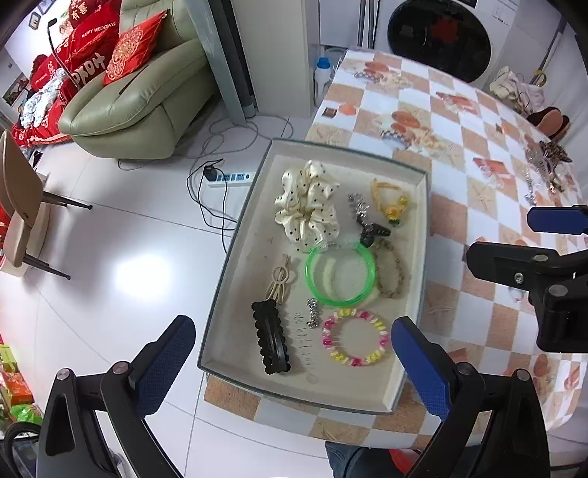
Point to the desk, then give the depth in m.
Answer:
(462,201), 0.285 m

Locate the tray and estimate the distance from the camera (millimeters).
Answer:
(236, 264), 268 millimeters

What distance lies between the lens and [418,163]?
1.017 ft

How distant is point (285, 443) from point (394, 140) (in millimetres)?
974

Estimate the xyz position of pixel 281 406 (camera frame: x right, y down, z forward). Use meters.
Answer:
(-0.014, 0.185, 0.215)

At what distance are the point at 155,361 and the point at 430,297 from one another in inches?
11.16

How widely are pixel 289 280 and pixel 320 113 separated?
0.893 ft

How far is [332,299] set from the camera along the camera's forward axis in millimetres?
250

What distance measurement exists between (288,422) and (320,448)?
701 millimetres

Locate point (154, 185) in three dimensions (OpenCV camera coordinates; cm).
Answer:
(-69.8, -27.3, 101.9)

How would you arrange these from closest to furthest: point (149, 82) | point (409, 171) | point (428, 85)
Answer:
1. point (409, 171)
2. point (428, 85)
3. point (149, 82)

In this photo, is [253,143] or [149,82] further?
[253,143]

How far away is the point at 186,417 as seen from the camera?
2.199 feet

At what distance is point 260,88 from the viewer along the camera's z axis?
946 millimetres

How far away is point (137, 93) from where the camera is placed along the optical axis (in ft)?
1.803

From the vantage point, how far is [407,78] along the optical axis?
0.380m

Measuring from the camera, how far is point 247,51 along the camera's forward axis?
74.7 cm

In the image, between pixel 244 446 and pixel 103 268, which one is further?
pixel 103 268

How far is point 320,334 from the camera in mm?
239
